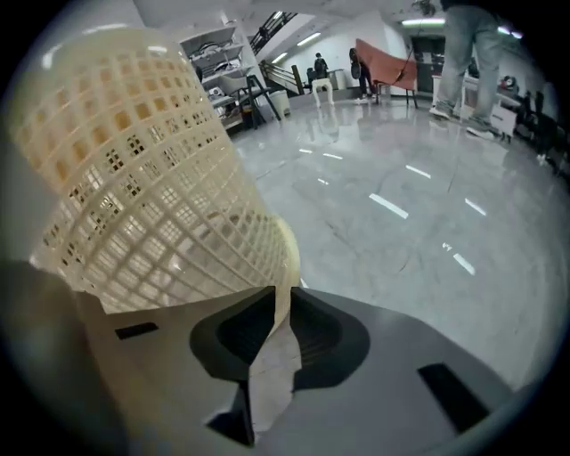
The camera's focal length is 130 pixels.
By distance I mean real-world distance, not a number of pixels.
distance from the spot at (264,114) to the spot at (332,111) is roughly 4 feet
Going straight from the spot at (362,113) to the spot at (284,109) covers 5 feet.
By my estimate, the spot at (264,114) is 6 feet from the camera.
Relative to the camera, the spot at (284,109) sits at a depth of 6 feet.
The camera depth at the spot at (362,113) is 3 feet.
